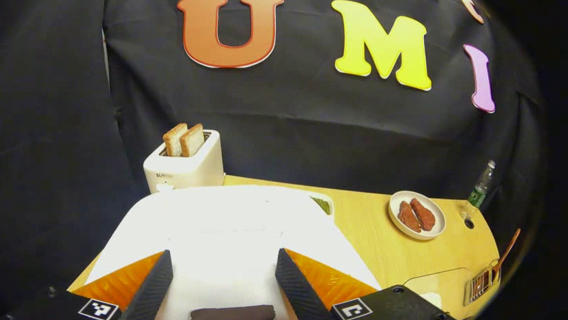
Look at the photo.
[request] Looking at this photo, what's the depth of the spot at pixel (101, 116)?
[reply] It's 49.7 centimetres away.
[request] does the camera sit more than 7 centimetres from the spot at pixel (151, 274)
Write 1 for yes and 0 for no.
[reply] 1
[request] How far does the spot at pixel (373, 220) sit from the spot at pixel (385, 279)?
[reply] Roughly 19.0 centimetres in a straight line.
